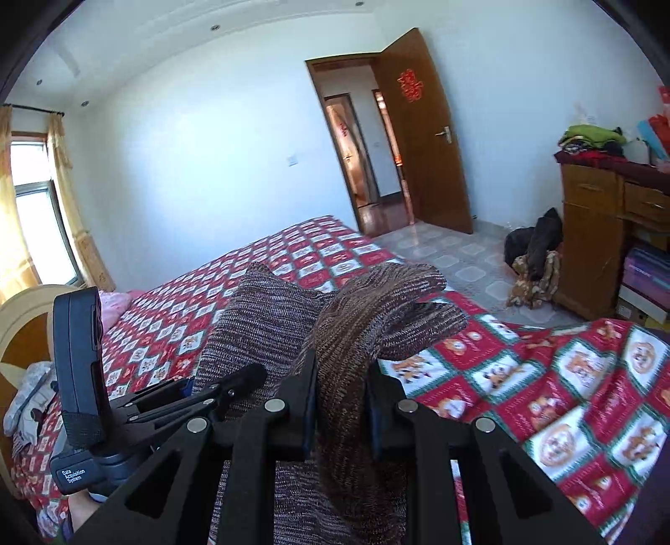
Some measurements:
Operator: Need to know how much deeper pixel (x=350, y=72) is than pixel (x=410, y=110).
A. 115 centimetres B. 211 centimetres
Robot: A.
